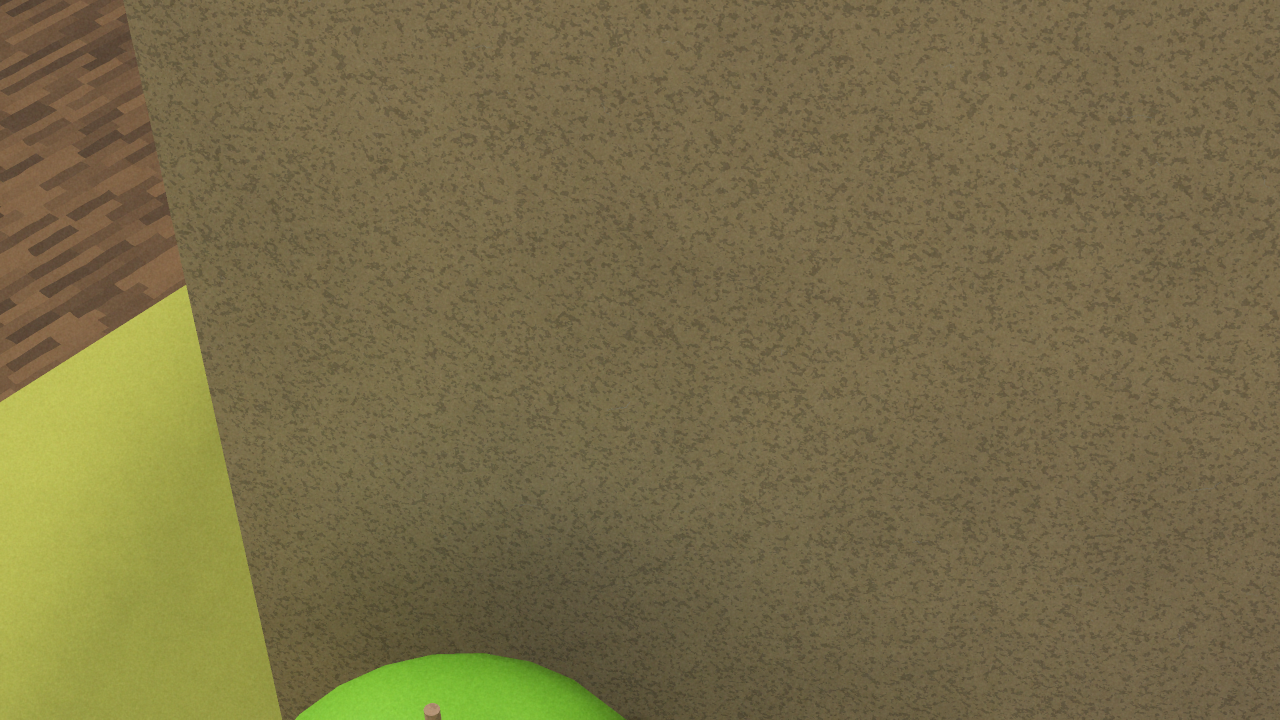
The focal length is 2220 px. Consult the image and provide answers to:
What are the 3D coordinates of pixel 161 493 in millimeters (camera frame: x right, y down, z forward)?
(-107, 30, 494)

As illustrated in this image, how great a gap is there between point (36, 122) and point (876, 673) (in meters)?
1.454

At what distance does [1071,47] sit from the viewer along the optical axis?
0.294m

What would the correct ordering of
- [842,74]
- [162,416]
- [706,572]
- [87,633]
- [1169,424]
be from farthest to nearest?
1. [162,416]
2. [87,633]
3. [706,572]
4. [1169,424]
5. [842,74]

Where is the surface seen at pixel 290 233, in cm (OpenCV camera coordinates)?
(-5.5, -2.0, 35.0)

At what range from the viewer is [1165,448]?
1.103 ft

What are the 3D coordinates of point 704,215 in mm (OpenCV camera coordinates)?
(10, -21, 328)

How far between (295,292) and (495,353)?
3.4 centimetres

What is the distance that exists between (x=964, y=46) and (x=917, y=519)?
0.298 feet

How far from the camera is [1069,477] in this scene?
345 millimetres

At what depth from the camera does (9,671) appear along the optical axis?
1.495ft

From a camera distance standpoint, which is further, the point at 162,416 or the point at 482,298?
the point at 162,416

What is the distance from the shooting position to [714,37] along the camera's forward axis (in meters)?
0.307

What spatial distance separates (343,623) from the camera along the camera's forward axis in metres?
0.412

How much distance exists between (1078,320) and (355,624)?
0.510 ft

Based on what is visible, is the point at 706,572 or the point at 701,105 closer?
the point at 701,105

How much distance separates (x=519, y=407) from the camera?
36.3 cm

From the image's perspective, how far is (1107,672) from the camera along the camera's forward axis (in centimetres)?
37.1

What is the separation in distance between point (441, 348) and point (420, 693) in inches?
2.18

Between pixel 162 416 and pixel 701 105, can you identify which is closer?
pixel 701 105

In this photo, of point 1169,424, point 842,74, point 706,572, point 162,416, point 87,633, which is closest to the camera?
point 842,74

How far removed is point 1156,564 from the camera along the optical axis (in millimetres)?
352

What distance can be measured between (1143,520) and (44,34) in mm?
1606
